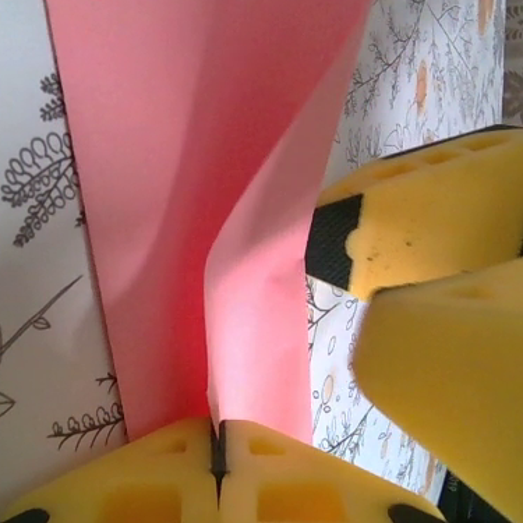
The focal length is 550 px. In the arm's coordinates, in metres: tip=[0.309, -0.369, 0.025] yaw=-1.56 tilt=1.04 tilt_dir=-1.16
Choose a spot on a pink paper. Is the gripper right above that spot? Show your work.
Pink paper: at (207, 45)
Going straight down, the gripper lands at: (217, 446)
Offset right in the picture ≈ 0.006 m
Offset up in the picture ≈ 0.069 m
Picture right, in the arm's axes = (cos(yaw), sin(yaw)) = (cos(-1.56), sin(-1.56)) = (0.011, -1.000)
Picture up, in the arm's axes = (-sin(yaw), cos(yaw)) = (1.000, 0.011)
Move = offset right × picture right + offset up × picture up = 0.006 × (0.011, -1.000) + 0.069 × (1.000, 0.011) = (0.069, -0.005) m
New position = tip + move = (0.309, -0.369) + (0.069, -0.005) = (0.378, -0.374) m
Length of the move = √(0.069² + (-0.005)²) = 0.069 m
Lined up (within 0.02 m)? 0.069 ≥ 0.02, so no
